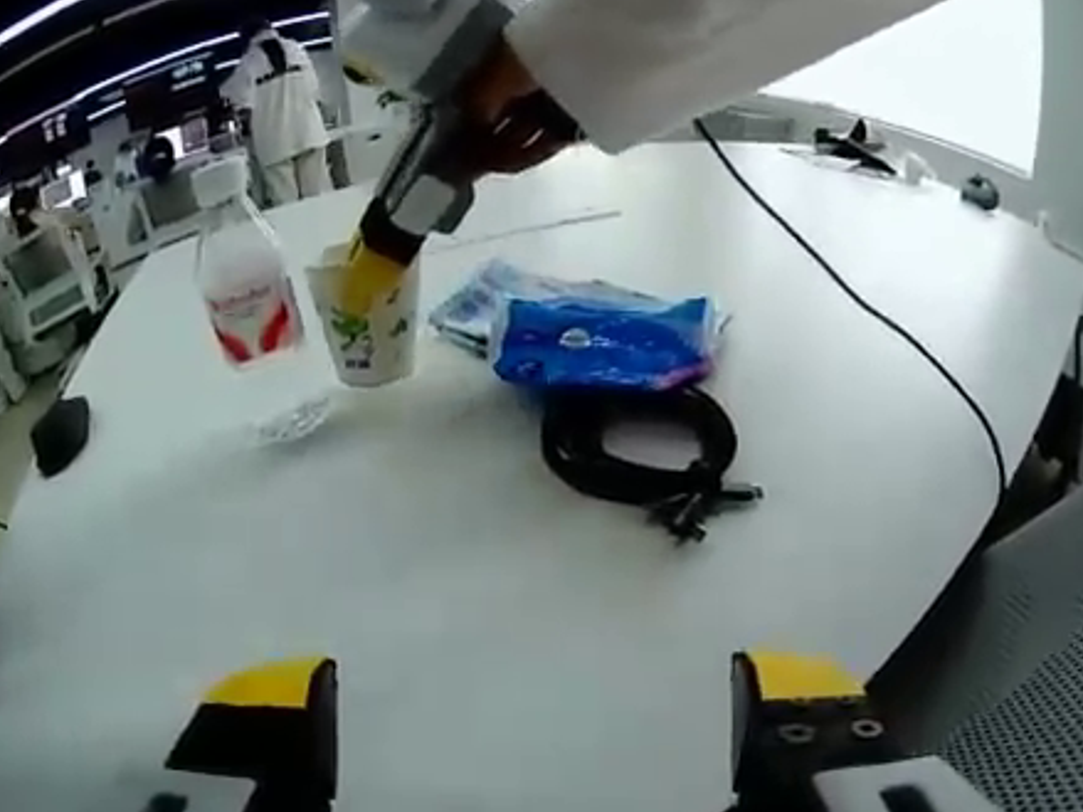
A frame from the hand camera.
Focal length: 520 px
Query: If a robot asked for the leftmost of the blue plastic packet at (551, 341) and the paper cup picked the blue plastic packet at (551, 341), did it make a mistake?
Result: yes
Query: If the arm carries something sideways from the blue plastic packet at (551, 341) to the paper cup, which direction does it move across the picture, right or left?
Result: left
